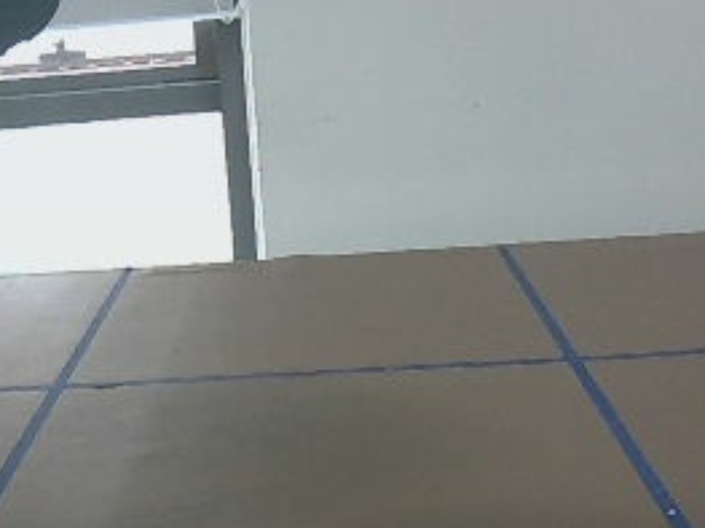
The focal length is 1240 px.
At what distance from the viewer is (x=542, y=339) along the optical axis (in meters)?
1.014

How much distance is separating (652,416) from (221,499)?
298mm

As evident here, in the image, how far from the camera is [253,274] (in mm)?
1268

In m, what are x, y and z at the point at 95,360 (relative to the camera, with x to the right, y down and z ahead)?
(-0.212, 0.079, 1.010)

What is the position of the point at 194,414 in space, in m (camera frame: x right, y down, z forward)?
(-0.113, 0.107, 0.880)

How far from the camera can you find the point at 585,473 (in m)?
0.756

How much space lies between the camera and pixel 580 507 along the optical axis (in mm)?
707

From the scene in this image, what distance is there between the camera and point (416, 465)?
77.4cm

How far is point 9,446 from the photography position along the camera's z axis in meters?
0.829

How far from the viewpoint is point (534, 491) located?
2.403 feet

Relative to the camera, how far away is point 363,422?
850 mm

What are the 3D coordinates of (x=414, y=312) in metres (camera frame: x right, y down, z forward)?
(0.054, 0.043, 1.109)

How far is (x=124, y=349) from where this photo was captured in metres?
1.039
